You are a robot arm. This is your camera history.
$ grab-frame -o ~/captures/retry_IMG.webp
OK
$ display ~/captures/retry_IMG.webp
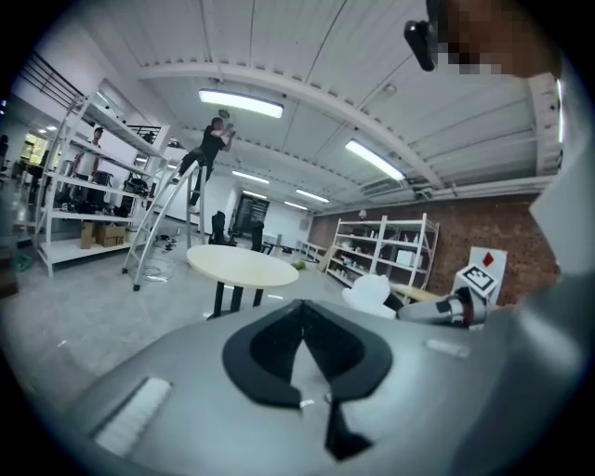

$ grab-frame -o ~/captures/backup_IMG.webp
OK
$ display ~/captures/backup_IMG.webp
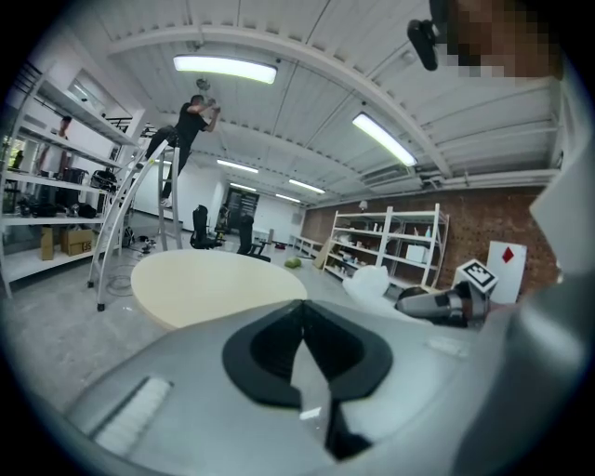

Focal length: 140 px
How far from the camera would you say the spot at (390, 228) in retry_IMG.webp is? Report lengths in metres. 2.8 m
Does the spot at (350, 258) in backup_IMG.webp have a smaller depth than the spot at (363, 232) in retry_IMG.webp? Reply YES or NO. YES
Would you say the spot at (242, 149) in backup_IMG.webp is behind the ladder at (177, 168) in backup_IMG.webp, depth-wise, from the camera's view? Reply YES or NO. YES
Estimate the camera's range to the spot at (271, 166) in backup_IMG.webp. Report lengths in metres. 3.8 m
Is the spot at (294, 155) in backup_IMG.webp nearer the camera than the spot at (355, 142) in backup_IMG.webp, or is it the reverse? The spot at (355, 142) in backup_IMG.webp
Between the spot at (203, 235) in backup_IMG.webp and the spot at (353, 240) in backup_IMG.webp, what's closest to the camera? The spot at (203, 235) in backup_IMG.webp
